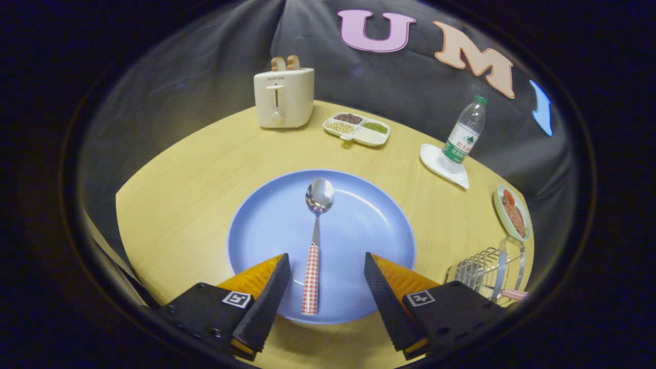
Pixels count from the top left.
Tell me how far into the scene point (253, 132) sits, measured from the camera. (Unit: inches) Roughly is fine. About 14 inches
Hey, which is nearer the camera, point (390, 180) or point (358, 264)? Point (358, 264)
Report the depth value at point (439, 194). (Unit: inches) Roughly is fine. About 11 inches
Identify the one closer to the camera: point (243, 220) or point (444, 126). Point (243, 220)
